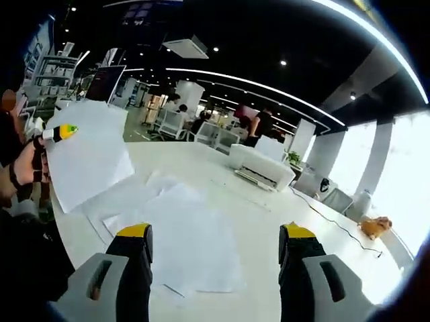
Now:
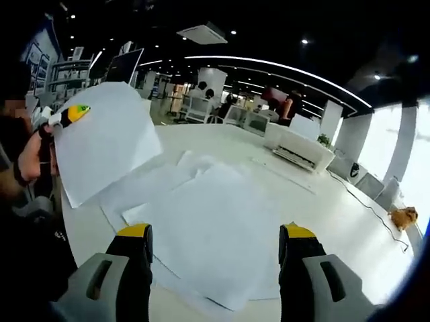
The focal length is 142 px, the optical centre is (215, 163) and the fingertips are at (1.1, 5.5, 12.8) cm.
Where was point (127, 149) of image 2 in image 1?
[107, 171]
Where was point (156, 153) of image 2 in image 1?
[129, 174]
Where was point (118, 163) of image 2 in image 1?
[98, 180]
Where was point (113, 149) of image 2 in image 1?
[97, 169]
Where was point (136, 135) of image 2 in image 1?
[114, 158]
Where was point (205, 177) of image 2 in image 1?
[169, 195]
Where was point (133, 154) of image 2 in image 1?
[110, 174]
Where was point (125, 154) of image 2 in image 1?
[106, 174]
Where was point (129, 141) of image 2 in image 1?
[109, 164]
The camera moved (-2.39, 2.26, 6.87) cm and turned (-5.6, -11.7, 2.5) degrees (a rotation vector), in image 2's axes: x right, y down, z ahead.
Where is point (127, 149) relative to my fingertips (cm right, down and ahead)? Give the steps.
In image 1: (107, 171)
Lens distortion: too large to triangulate
Estimated depth ≈ 19.1 cm
Right of the camera ≈ -13.8 cm
Down from the camera ≈ -2.1 cm
From the fingertips = (right, down, depth) - fingertips = (-13.8, -2.1, 19.1) - (1.1, 5.5, 12.8) = (-14.9, -7.6, 6.3) cm
Would closing now pinch that exact spot? no
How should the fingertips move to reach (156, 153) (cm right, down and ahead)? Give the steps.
In image 1: (129, 174)
Lens distortion: too large to triangulate
Estimated depth ≈ 22.6 cm
Right of the camera ≈ -10.1 cm
Down from the camera ≈ -1.5 cm
From the fingertips = (right, down, depth) - fingertips = (-10.1, -1.5, 22.6) - (1.1, 5.5, 12.8) = (-11.2, -7.0, 9.8) cm
Would closing now pinch that exact spot? no
